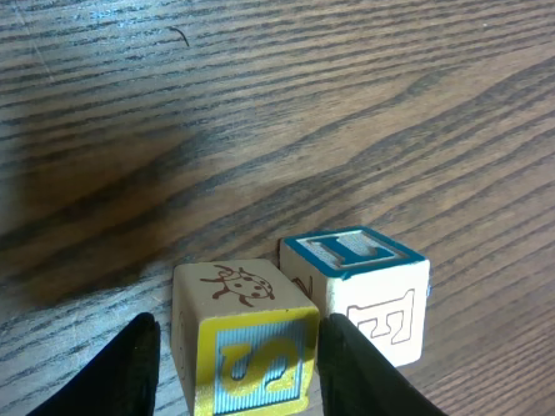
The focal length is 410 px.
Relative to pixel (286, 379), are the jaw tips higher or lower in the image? Higher
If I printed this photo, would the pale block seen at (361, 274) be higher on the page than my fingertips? Yes
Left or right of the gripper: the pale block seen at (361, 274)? Right
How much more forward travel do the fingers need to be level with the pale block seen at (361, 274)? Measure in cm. 1 centimeter
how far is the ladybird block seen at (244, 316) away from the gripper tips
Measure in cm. 1 centimeter
